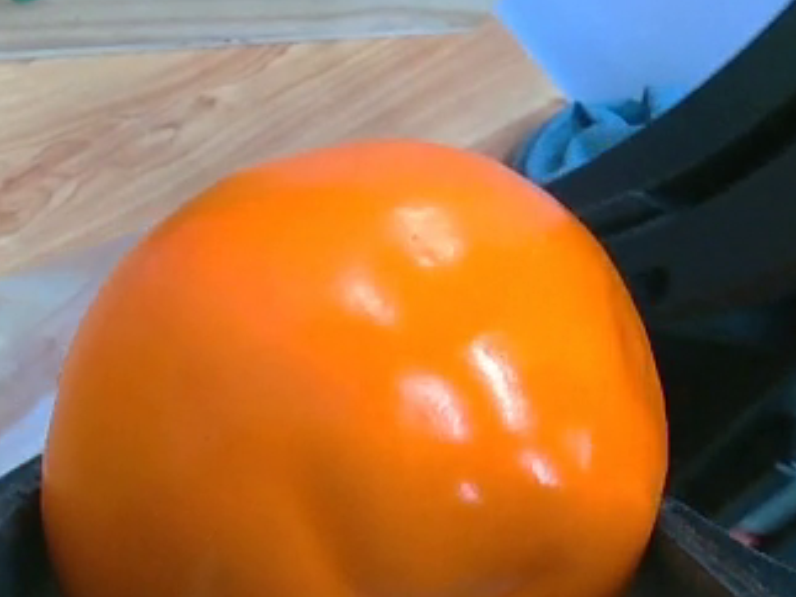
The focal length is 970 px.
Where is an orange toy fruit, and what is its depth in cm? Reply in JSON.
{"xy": [353, 452], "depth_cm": 10.0}
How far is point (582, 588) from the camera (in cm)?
11.2
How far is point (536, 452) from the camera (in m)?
0.103
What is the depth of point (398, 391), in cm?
10.0
